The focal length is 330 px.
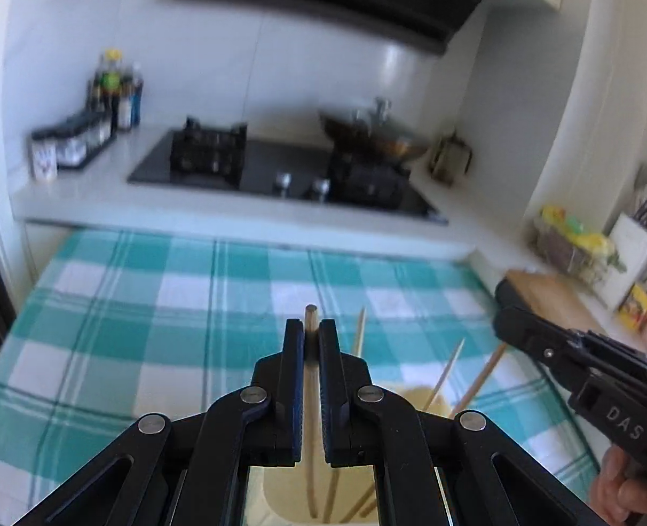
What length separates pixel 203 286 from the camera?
1.581ft

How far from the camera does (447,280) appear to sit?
0.68 metres

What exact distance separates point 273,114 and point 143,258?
71.9 cm

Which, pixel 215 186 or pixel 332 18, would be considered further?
pixel 332 18

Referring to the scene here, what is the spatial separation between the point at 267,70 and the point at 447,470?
3.580ft

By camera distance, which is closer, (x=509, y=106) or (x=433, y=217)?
(x=433, y=217)

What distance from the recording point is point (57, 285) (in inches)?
14.99

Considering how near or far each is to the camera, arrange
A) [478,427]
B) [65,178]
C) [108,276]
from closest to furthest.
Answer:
[478,427] < [108,276] < [65,178]

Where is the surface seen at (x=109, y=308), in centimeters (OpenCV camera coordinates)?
(-29.7, 6.8, 38.8)

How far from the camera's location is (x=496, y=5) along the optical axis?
0.79 m

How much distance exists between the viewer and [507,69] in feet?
2.73

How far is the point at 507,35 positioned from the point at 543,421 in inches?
44.63

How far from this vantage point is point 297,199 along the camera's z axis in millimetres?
684

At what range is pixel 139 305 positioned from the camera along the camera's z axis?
0.41 metres

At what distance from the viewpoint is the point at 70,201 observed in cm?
46.8

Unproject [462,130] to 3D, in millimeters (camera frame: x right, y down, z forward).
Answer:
(526, -490, 1088)

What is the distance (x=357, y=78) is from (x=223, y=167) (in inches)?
23.16

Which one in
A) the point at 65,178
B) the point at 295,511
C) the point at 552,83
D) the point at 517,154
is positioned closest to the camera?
the point at 295,511

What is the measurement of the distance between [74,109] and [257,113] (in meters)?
0.58

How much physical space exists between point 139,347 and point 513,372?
58.4 cm

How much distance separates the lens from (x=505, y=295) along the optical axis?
2.007ft

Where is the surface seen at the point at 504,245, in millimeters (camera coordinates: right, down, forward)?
(484, -41, 787)

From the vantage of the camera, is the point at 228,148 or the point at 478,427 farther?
the point at 228,148
